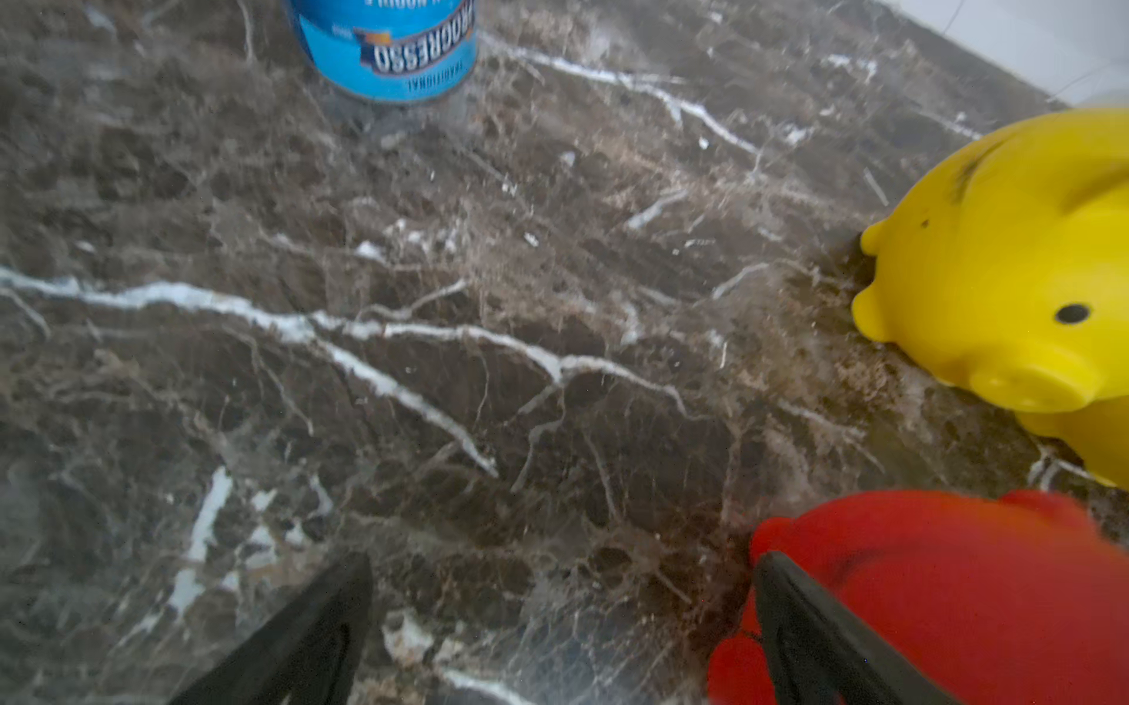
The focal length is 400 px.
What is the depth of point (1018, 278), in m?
0.142
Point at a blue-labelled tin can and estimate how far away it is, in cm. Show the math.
Position in the image: (394, 50)
Endpoints: (305, 51), (476, 51)
Span in the image = 476 - 305 = 171 px
Physical span: about 7.5 cm
Distance from the camera = focal length * physical span / span in the image = 400 * 7.5 / 171 = 17.5 cm
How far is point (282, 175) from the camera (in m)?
0.167
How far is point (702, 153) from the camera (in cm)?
22.4
